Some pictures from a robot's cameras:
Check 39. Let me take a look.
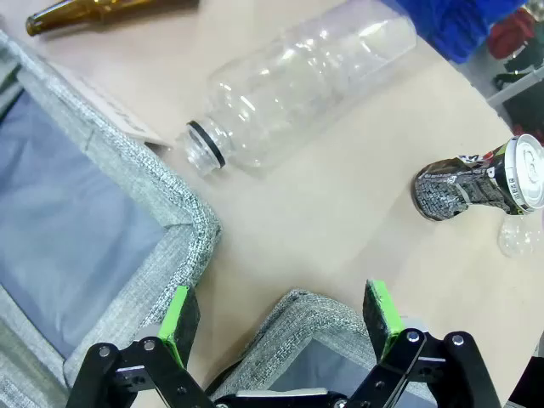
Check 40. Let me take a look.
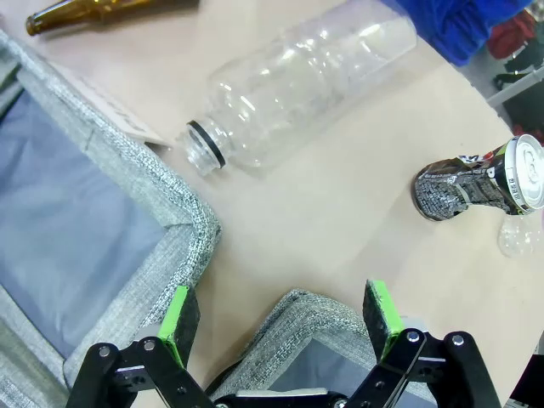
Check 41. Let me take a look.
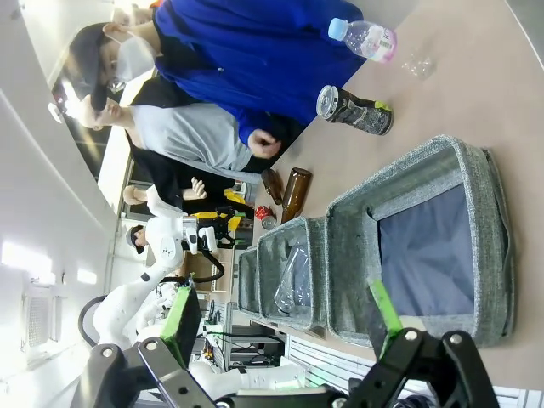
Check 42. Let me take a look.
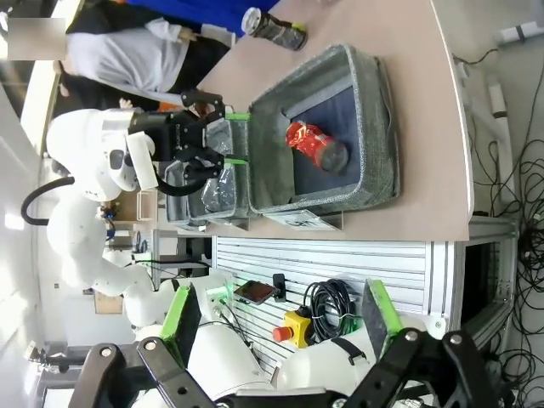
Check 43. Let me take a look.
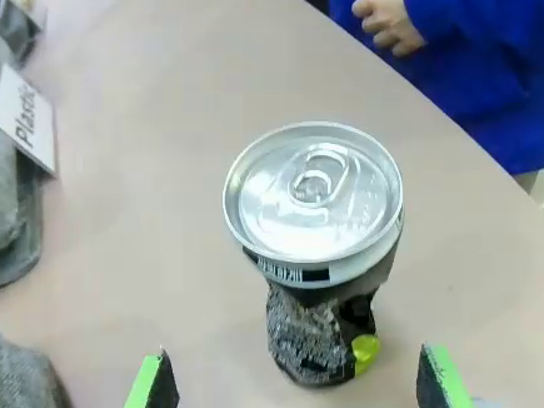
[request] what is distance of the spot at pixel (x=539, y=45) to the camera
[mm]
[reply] 309 mm.
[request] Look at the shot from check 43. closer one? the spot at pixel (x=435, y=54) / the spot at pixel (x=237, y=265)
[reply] The spot at pixel (x=237, y=265).
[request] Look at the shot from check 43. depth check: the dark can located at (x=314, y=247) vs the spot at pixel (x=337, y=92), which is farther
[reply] The spot at pixel (x=337, y=92).
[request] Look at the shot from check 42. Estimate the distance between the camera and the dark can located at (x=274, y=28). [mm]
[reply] 536 mm.
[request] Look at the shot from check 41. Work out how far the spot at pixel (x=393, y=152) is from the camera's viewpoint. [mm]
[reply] 494 mm.
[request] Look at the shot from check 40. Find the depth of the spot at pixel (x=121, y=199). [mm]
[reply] 238 mm.
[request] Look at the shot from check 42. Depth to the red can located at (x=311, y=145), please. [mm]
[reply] 499 mm.
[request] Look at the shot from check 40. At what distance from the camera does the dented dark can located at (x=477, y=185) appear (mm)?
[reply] 199 mm.
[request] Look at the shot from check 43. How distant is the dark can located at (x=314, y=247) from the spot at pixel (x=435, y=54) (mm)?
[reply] 348 mm.
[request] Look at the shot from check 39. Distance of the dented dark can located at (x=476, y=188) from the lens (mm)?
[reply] 201 mm.
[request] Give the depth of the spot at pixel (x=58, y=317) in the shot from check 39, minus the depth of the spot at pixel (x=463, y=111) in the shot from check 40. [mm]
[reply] -93 mm.
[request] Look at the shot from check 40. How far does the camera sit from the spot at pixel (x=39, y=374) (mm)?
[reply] 183 mm.
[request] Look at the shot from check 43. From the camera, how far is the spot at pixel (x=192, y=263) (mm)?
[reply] 280 mm.
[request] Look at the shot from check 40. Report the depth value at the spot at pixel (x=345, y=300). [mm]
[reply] 259 mm.
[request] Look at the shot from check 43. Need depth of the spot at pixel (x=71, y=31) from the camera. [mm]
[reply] 549 mm.
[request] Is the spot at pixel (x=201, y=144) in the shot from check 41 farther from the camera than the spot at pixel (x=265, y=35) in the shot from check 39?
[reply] Yes.
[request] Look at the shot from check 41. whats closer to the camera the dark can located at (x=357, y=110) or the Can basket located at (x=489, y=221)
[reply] The Can basket.
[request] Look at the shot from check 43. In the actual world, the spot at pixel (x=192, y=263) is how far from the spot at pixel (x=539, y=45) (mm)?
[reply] 315 mm.
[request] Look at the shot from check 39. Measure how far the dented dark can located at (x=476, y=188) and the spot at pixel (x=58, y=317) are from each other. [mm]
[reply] 363 mm.
